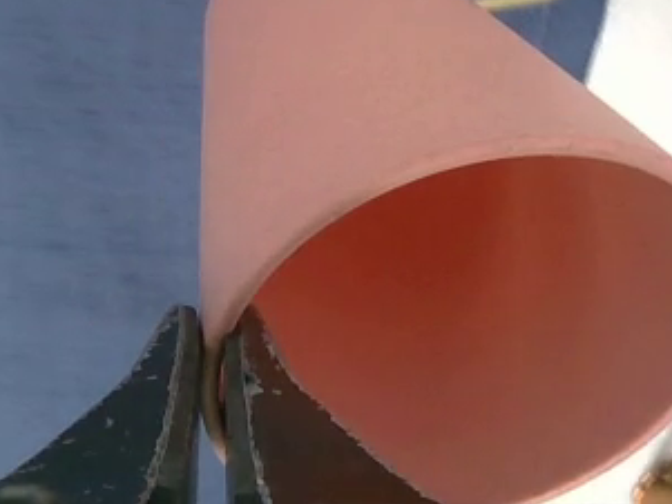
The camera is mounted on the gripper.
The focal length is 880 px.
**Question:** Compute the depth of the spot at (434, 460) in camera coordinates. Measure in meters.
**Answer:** 0.178 meters or so.

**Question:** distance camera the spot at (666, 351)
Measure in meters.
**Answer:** Close to 0.165 meters.

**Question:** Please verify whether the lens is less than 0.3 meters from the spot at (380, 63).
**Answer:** Yep.

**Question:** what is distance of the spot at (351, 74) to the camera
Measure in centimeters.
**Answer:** The depth is 15.0 centimeters.

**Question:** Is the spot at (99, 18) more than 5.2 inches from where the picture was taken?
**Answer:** Yep.

